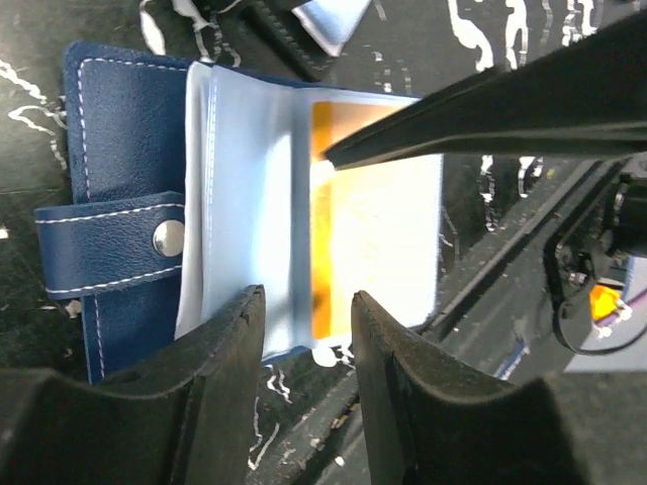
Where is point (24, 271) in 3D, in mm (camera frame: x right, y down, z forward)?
(-81, 8, 115)

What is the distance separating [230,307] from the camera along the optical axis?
122 mm

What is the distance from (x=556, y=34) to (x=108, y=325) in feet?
0.969

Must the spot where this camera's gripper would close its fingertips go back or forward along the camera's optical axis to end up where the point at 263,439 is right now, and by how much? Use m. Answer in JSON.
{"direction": "forward", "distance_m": 0.025}

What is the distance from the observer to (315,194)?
150mm

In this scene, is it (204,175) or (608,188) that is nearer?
(204,175)

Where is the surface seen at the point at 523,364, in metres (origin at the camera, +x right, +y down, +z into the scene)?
(0.139, 0.085, 0.306)

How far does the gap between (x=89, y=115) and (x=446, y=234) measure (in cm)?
17.6

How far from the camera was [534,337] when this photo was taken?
312mm

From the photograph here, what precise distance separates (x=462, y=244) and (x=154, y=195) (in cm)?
17.7

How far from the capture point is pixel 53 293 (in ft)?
0.335

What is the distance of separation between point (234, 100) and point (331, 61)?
0.192 ft

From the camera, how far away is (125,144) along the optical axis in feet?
0.374

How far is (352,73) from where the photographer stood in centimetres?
17.6

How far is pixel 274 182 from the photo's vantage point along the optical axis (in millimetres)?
144

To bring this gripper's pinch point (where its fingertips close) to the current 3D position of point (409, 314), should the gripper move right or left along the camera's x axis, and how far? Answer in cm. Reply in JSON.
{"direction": "right", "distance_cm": 4.3}

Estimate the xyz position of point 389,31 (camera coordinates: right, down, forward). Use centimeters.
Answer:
(2.8, -8.9, 18.6)

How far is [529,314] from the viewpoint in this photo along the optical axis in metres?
0.305

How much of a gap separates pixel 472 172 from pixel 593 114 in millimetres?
174

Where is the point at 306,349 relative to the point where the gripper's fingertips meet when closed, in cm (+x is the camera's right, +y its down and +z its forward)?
(0.0, 2.1, 1.5)

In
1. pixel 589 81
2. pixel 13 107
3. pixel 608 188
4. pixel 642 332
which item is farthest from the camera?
pixel 642 332

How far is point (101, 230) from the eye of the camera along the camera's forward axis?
0.341 feet

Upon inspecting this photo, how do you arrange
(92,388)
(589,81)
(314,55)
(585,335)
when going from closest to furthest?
(92,388)
(589,81)
(314,55)
(585,335)

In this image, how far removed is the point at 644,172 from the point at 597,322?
13.8 centimetres

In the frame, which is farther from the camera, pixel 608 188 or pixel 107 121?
pixel 608 188

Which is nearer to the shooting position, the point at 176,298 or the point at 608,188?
the point at 176,298

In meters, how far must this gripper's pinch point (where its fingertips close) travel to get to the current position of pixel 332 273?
0.016
